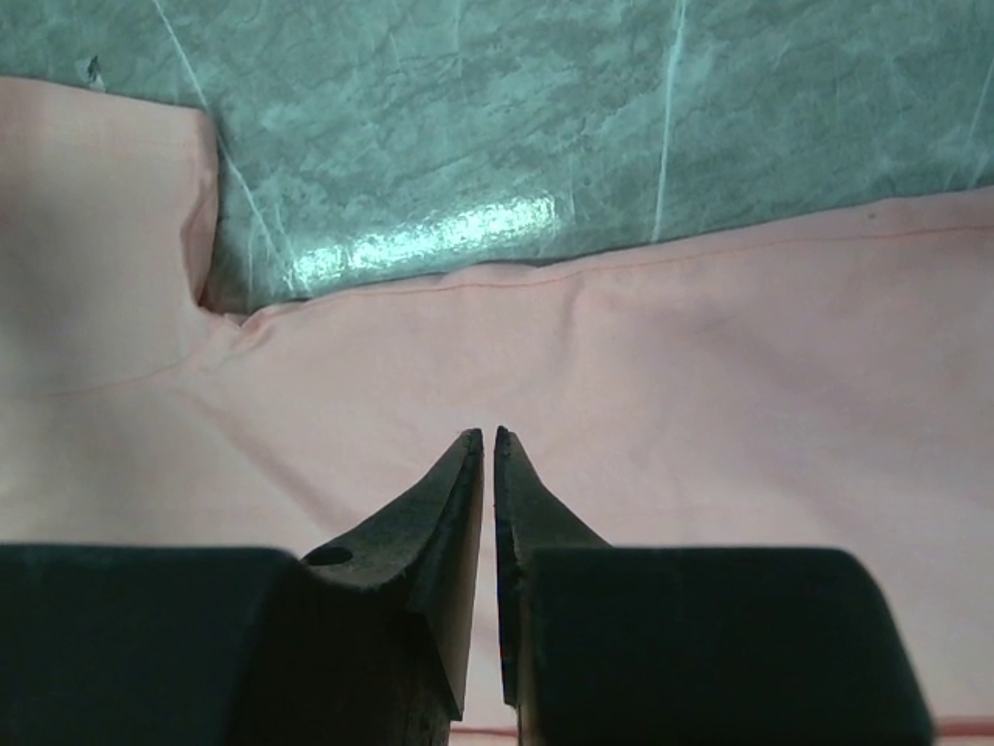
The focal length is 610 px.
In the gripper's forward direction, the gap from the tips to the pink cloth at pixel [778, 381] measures 6.1 centimetres.
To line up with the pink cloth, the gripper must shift right.
